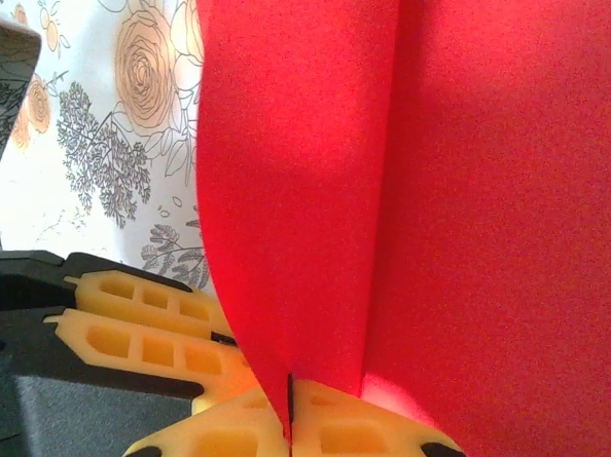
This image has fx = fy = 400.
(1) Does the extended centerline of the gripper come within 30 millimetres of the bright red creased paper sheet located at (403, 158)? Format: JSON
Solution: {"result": false}
